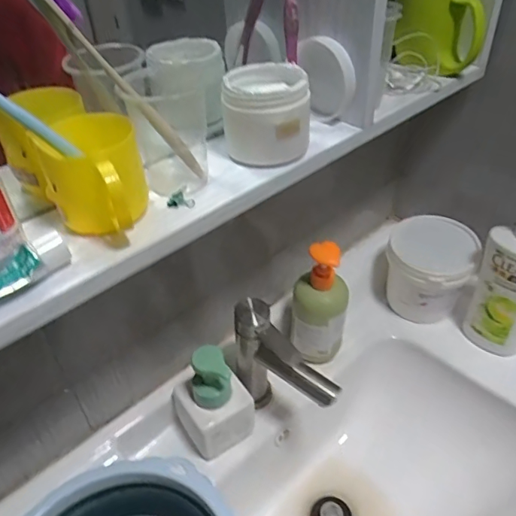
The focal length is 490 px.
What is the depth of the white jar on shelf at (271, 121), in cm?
44.3
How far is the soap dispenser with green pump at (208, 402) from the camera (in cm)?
58.2
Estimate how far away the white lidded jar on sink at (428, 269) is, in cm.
74.2
